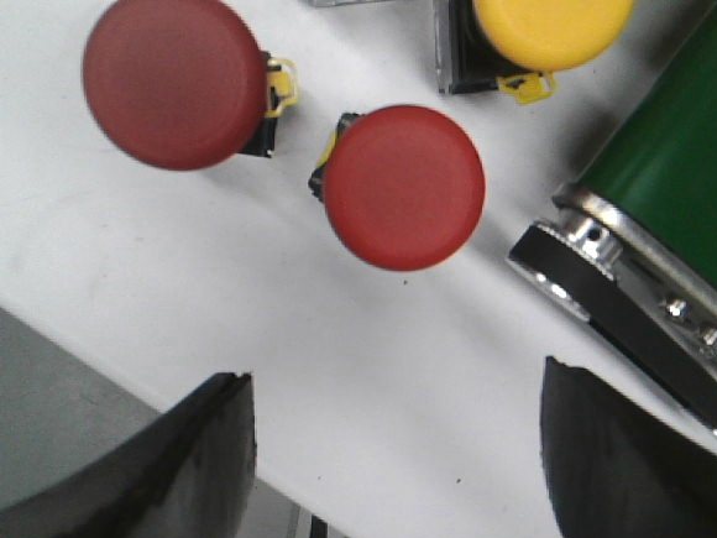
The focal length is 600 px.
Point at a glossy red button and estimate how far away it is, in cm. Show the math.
Pixel: (174, 68)
Endpoints: (84, 84), (266, 84)
Size in the image = 266 - 84 = 182 px
Actual size: about 3.8 cm
Depth = focal length * actual size / size in the image = 600 * 3.8 / 182 = 12.5 cm
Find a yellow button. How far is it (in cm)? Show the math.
Pixel: (545, 36)
Endpoints: (486, 35), (617, 35)
Size in the image = 617 - 486 = 131 px
Actual size: about 3.1 cm
Depth = focal length * actual size / size in the image = 600 * 3.1 / 131 = 14.2 cm
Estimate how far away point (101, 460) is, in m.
0.082
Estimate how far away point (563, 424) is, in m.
0.112
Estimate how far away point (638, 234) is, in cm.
15.5
